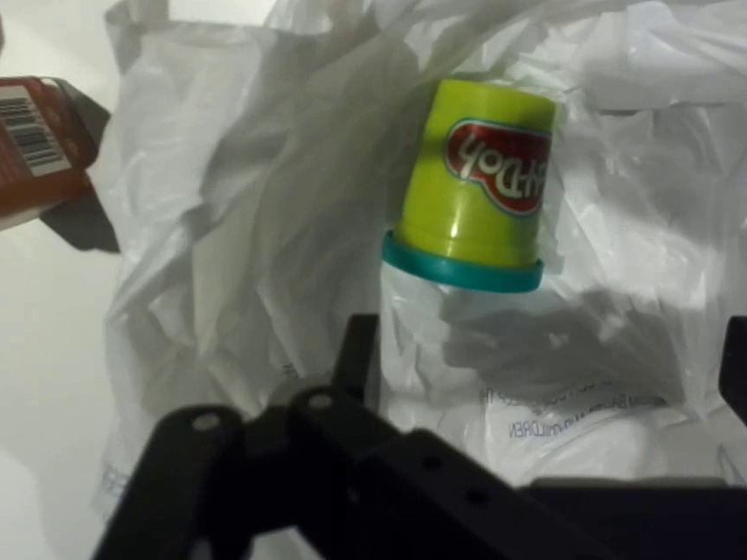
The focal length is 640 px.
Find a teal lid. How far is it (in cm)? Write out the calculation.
Pixel: (474, 277)
Edges: (383, 251), (539, 282)
Apparent span = √((539 - 383)² + (282 - 251)²) = 159 px
Physical span ≈ 4.7 cm
Depth = focal length × physical span / apparent span = 640 × 4.7 / 159 = 18.9 cm
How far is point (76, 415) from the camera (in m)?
0.274
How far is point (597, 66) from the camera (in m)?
0.186
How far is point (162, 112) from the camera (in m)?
0.125
